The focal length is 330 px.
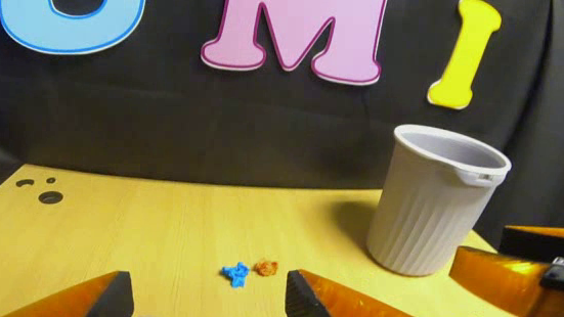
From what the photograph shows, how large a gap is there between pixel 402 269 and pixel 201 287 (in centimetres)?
34.3

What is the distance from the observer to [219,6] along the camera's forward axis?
0.477 m

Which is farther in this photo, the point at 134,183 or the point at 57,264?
the point at 134,183

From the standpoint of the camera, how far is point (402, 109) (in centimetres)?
66.8

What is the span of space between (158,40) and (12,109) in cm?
35.7

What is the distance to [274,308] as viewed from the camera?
17.06 inches

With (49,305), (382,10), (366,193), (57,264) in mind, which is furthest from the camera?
(366,193)

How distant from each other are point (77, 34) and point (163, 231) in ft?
1.409

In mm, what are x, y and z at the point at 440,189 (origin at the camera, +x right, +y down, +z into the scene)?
(241, 56, 451)

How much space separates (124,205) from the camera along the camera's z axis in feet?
1.947

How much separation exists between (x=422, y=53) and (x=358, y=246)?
0.442 meters

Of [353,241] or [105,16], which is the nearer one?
[105,16]

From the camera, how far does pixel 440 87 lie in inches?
25.36

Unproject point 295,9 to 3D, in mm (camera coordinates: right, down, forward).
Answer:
(34, -281, 502)

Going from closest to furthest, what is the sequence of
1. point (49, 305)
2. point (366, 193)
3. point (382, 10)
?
point (49, 305), point (382, 10), point (366, 193)

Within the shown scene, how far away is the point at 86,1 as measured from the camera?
40.9cm

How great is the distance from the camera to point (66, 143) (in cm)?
57.5

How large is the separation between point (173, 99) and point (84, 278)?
1.274 feet

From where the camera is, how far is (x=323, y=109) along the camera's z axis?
0.644 metres

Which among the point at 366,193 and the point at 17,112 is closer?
the point at 17,112

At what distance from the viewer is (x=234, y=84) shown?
57.4 cm

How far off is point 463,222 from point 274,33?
0.476 m

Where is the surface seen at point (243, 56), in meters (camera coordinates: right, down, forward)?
(-0.062, -0.199, 0.536)
